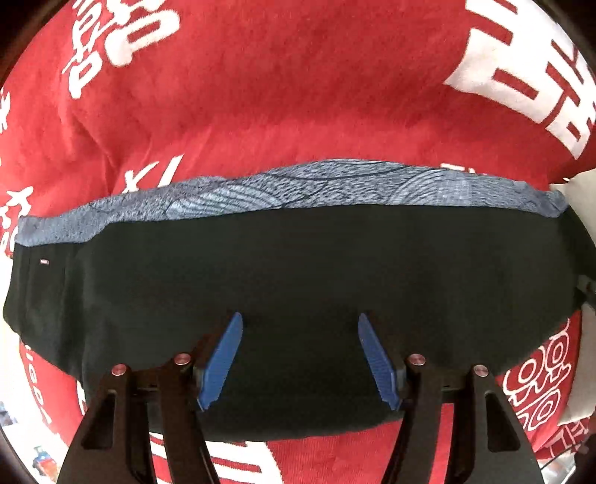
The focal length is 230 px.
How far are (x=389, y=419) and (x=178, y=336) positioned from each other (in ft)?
0.437

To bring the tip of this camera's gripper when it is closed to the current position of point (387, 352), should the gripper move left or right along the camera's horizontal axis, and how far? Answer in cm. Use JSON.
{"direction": "right", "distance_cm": 3.2}

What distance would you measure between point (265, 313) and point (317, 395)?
0.177ft

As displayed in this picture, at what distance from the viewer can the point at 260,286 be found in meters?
0.133

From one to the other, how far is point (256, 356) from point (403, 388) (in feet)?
0.264

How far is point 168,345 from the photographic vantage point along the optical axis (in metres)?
0.121

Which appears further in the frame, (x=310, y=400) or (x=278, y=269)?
(x=278, y=269)

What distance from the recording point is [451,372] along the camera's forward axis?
0.203ft

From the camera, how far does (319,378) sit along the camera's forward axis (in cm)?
10.5

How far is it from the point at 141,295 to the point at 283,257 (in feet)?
0.359

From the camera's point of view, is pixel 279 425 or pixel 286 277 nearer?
pixel 279 425

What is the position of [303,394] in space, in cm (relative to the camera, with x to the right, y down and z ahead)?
(0.2, 7.3, 10.1)

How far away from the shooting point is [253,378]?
10.8 centimetres

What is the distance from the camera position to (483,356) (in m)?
0.100

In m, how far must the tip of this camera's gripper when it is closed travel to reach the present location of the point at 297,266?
0.027

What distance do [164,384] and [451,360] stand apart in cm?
14.3

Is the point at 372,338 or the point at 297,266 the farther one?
the point at 297,266

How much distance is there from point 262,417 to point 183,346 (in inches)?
2.53

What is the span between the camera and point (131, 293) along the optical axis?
0.453 feet

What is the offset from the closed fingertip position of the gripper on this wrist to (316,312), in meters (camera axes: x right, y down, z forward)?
(0.010, -0.002, -0.007)

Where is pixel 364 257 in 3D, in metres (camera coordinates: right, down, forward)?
(0.045, 0.004, 0.155)

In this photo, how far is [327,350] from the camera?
11.2cm

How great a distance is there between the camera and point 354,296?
127 millimetres

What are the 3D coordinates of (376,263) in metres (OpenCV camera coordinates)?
(0.054, 0.008, 0.153)
